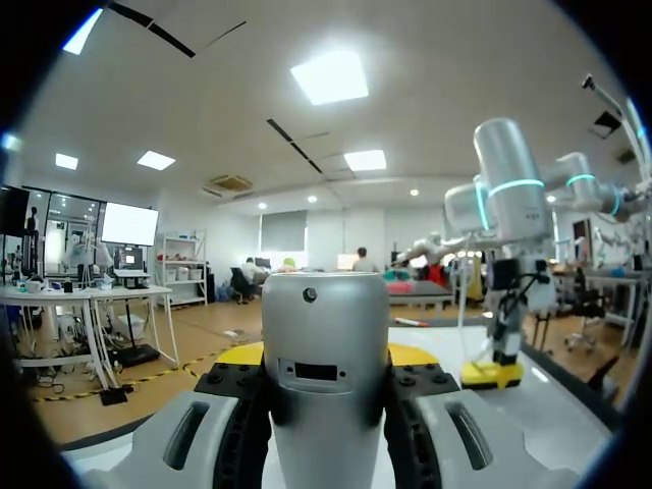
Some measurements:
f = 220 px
Prompt: Are the camera and pixel (319, 125) separated by more than 3 ft?
Response: Yes.

Prompt: Are the camera and pixel (219, 278) separated by more than 9 ft?
Response: Yes.

Prompt: Are the camera and pixel (245, 310) separated by more than 6.4 ft?
Response: Yes.

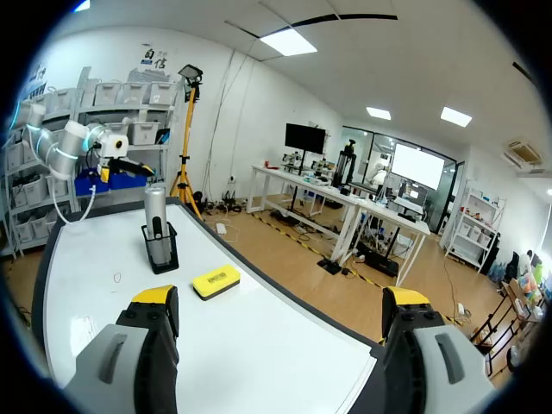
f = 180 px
Prompt: Are the camera and the probe at (156, 211) separated by more than 2 ft?
Response: No.

Prompt: Are the camera and pixel (355, 94) separated by more than 6 ft?
Response: Yes.

Prompt: Are the camera and pixel (199, 184) separated by more than 4 ft?
Response: Yes.

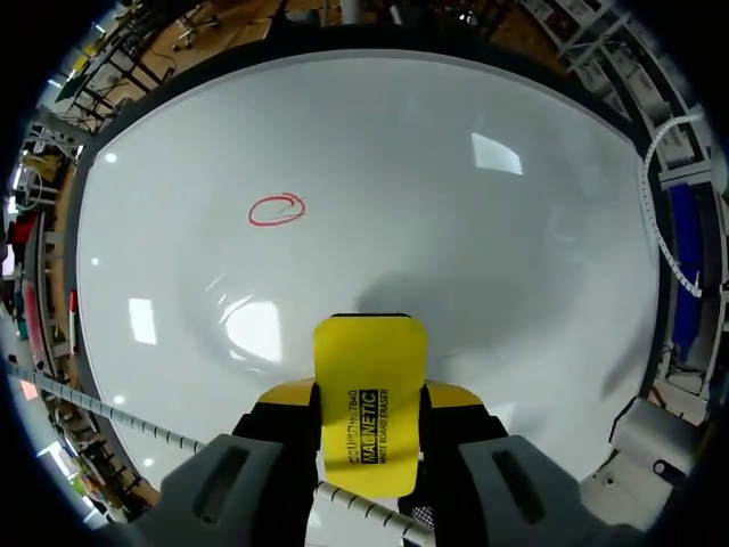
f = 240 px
Prompt: Are the camera and the red circle at (278, 210) separated by more than 0.9 ft?
Response: No.

Prompt: Are the camera and the yellow eraser at (370, 376) separated by more than 0.5 ft?
Response: No.

Prompt: Are the camera and pixel (402, 365) separated by more than 0.5 ft?
Response: No.

